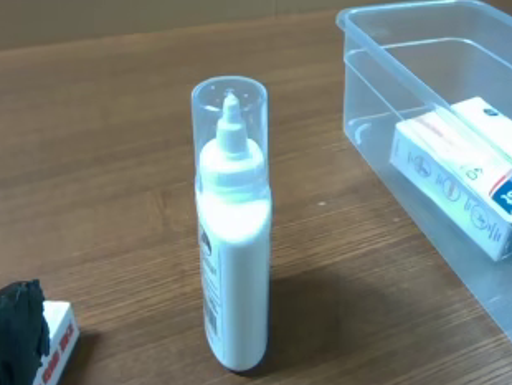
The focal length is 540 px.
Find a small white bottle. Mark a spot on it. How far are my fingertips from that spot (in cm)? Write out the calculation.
Where the fingertips would meet: at (300, 310), depth: about 9.5 cm
Small white bottle: at (230, 113), depth: about 20.1 cm
Ahead = object depth - fingertip depth = 20.1 - 9.5 = 10.6 cm
Right of the fingertips: about -2.7 cm
Down from the fingertips: about -3.6 cm
Total distance = sqrt(ahead^2 + right^2 + down^2) = sqrt(10.6^2 + (-2.7)^2 + (-3.6)^2) = 11.5 cm
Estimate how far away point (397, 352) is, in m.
0.27
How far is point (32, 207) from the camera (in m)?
0.35
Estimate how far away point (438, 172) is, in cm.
31.0
